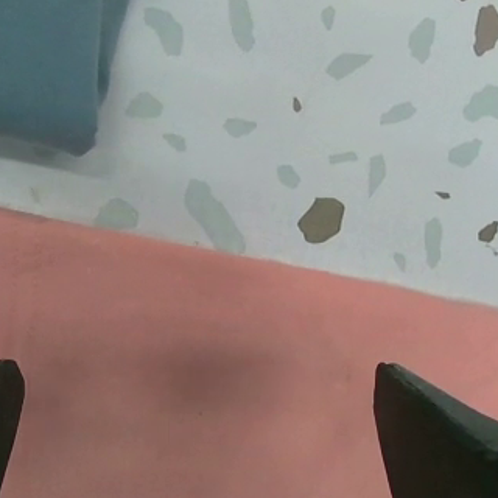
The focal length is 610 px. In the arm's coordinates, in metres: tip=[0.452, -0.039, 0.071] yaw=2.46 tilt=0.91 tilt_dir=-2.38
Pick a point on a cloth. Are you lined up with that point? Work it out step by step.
Cloth: at (196, 487)
Where the gripper would land if lowered straight down: (173, 358)
Offset right in the picture ~ 0.008 m
Offset up in the picture ~ -0.044 m
Picture right, in the arm's axes = (cos(yaw), sin(yaw)) = (cos(2.46), sin(2.46)) = (-0.777, 0.630)
Picture up, in the arm's axes = (-sin(yaw), cos(yaw)) = (-0.630, -0.777)
Move = offset right * picture right + offset up * picture up = 0.008 * (-0.777, 0.630) + (-0.044) * (-0.630, -0.777) = (0.022, 0.039) m
New position = tip + move = (0.452, -0.039) + (0.022, 0.039) = (0.474, 0.000) m
Length of the move = sqrt(0.022**2 + 0.039**2) = 0.045 m
Lined up (within 0.02 m)? 0.045 >= 0.02, so no
